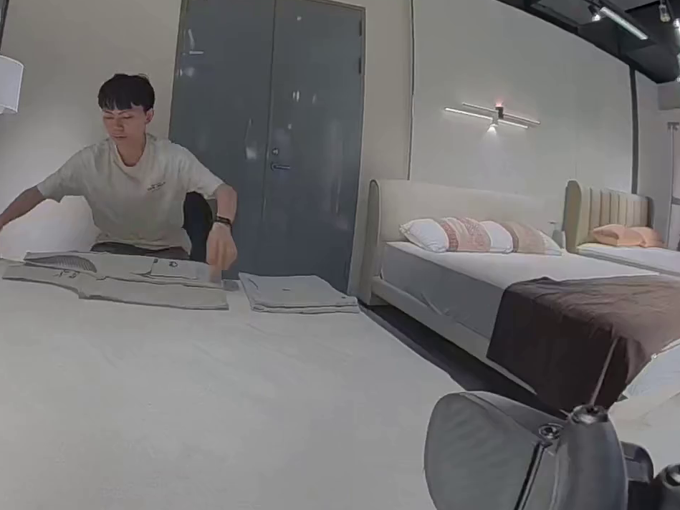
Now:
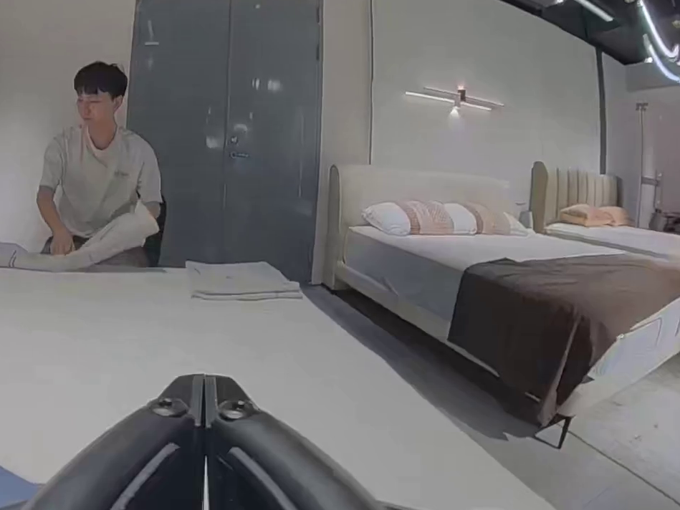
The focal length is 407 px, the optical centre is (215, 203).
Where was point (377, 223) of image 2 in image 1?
[415, 239]
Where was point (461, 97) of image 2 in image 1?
[498, 114]
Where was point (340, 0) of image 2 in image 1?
[381, 14]
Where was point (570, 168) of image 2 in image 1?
[602, 188]
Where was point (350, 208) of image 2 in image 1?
[388, 224]
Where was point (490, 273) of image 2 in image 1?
[531, 292]
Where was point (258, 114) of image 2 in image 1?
[297, 126]
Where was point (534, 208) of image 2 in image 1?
[567, 228]
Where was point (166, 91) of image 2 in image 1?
[209, 101]
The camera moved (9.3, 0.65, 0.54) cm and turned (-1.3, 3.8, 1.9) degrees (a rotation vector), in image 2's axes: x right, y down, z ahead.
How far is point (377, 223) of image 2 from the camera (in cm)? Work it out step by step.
Same point in image 1: (415, 239)
Lens distortion: too large to triangulate
Depth by eye: about 262.1 cm
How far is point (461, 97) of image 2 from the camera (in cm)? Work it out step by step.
Same point in image 1: (498, 114)
Lens distortion: too large to triangulate
Depth by eye: about 311.6 cm
